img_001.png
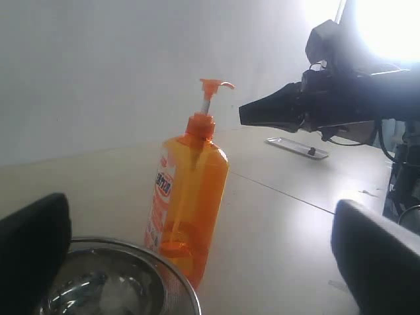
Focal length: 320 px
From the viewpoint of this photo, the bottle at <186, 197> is 371 mm away.
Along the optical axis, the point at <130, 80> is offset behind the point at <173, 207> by 492 mm.
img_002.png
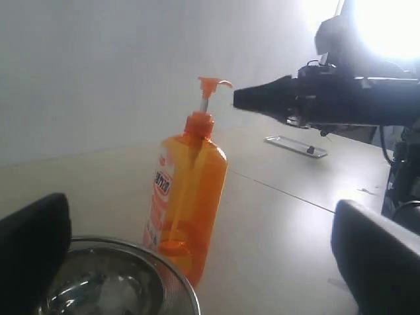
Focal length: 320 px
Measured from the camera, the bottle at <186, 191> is 367 mm away.
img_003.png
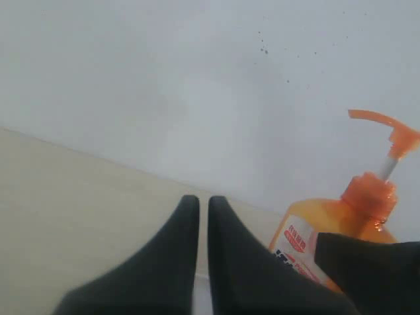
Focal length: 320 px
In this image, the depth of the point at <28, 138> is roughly 683 mm.
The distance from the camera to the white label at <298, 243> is 272 mm.
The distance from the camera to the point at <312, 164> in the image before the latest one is 1137 mm.
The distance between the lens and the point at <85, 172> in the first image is 745 mm.
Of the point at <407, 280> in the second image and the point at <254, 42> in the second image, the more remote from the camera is the point at <254, 42> in the second image.
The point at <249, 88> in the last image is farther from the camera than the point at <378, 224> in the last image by 381 mm.
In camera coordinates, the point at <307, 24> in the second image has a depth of 1726 mm.
